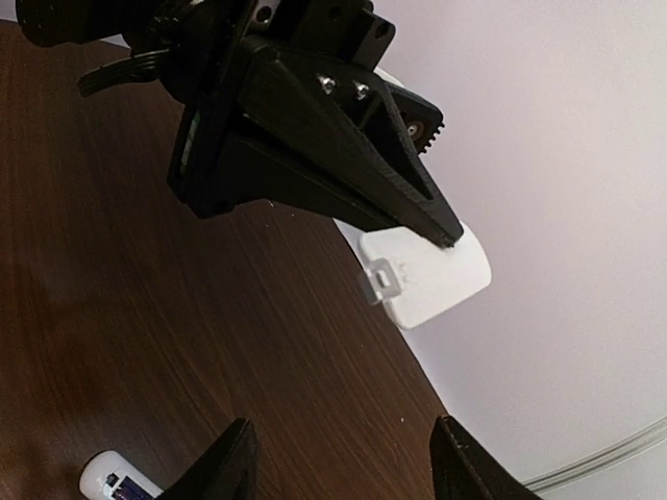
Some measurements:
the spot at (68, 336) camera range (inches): 9.0
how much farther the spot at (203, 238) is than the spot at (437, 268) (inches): 12.7
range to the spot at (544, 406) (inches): 23.1
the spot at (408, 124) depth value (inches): 7.3
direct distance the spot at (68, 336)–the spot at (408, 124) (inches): 11.9
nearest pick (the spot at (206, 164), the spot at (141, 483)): spot at (206, 164)
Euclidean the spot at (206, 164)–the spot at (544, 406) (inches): 29.6
